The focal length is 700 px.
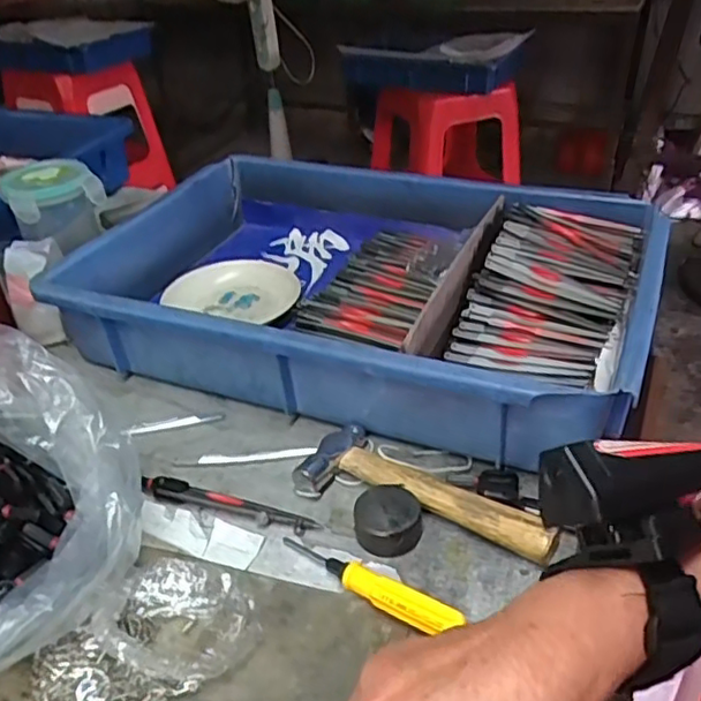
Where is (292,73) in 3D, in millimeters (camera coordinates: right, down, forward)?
(-195, -926, 2326)

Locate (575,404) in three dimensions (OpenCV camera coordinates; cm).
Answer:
(12.6, 3.0, 38.8)

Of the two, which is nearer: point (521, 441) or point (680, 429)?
point (521, 441)

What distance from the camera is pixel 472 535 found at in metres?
0.40

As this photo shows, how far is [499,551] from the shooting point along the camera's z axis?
39.2 cm

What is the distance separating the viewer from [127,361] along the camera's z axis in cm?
54.0

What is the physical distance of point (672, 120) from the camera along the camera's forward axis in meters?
2.37

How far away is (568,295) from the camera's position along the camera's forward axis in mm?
532

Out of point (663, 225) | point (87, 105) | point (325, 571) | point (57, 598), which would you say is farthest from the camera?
point (87, 105)

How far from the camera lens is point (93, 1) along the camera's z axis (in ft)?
7.66

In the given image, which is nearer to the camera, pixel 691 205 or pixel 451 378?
pixel 451 378

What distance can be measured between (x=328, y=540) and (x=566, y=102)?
2.51m

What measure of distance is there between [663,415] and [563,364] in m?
1.07

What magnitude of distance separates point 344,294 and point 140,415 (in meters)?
0.19

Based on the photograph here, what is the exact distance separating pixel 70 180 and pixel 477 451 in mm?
432

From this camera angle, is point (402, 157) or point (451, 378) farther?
point (402, 157)

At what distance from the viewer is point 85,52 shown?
1.91 meters

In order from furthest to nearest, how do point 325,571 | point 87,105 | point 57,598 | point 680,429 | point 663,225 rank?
point 87,105
point 680,429
point 663,225
point 325,571
point 57,598

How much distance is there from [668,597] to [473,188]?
459mm

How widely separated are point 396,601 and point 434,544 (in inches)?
2.18

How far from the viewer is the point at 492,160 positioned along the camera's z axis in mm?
2098

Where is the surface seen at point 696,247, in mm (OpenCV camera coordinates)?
(1019, -303, 2047)

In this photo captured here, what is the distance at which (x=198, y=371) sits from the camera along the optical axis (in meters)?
0.52
